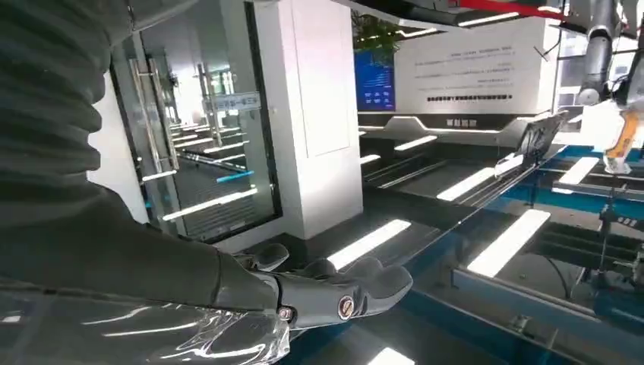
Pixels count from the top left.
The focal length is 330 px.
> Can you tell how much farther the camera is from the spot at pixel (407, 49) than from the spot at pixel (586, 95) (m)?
7.98 m.
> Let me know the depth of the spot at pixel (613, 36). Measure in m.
1.58 m.
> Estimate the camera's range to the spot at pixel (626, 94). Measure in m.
1.52 m.
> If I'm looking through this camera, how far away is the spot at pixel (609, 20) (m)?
1.56 m.
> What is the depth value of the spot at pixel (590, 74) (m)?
1.66 m.
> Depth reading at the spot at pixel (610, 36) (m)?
1.57 m.
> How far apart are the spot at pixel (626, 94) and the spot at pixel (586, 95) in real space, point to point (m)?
0.18 m.
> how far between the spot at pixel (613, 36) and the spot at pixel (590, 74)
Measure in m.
0.18 m.
